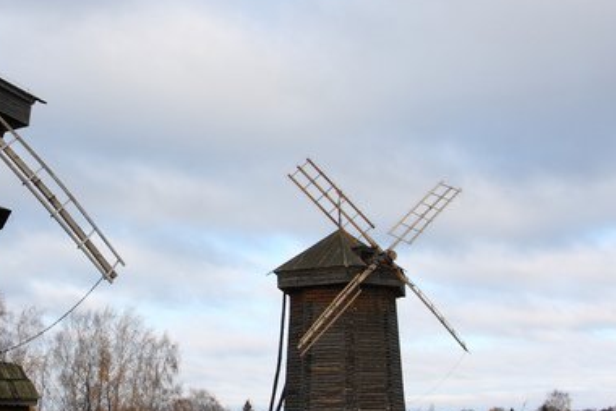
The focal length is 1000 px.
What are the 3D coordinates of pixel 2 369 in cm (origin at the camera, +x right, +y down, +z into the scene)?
(-667, 361, 2127)

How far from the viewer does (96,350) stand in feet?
206

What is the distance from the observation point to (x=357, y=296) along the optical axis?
42.4 m

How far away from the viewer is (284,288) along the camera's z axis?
4431 centimetres

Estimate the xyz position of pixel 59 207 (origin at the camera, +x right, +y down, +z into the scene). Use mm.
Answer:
(-5695, 62, 22373)

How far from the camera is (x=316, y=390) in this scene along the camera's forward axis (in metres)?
42.3

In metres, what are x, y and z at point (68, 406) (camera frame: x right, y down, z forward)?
(-15.53, 13.15, 63.79)

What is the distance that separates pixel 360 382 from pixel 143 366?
77.6ft

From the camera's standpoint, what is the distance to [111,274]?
864 inches

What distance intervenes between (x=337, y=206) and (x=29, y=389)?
84.4 ft

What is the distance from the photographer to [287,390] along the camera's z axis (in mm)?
43509

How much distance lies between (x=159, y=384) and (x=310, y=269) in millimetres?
22837

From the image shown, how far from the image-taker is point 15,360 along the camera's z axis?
58.8m

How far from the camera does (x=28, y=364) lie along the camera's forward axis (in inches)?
2440

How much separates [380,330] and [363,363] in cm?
159

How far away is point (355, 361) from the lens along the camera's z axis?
138 feet
